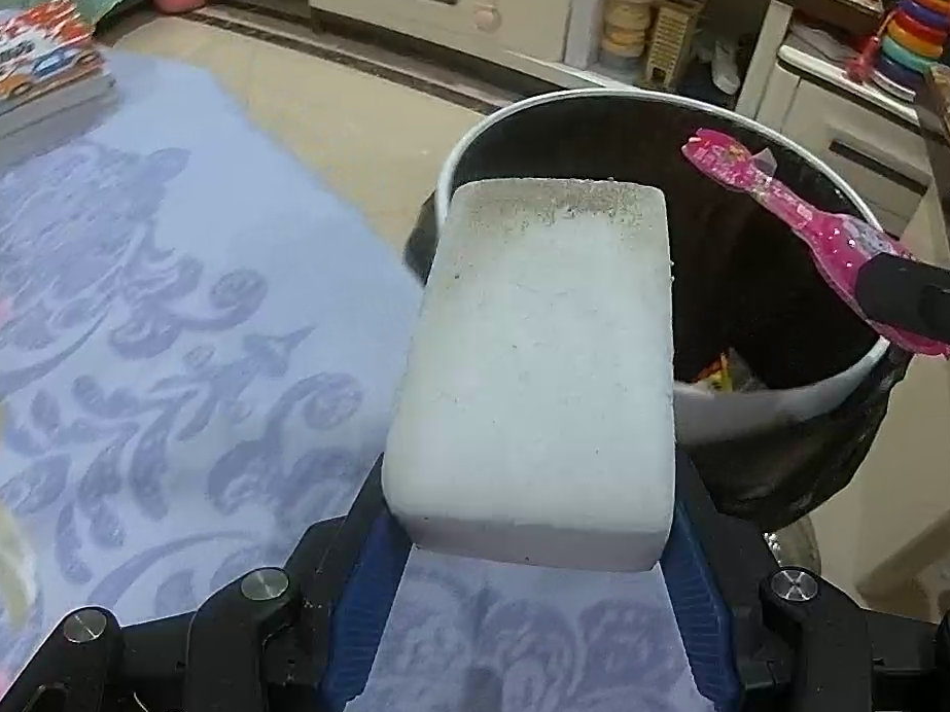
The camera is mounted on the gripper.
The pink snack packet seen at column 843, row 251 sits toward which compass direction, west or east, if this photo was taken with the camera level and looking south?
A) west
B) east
A
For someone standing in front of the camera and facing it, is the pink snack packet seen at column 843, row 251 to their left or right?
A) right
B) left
B
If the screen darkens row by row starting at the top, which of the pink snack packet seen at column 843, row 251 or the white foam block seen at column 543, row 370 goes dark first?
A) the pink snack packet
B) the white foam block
A
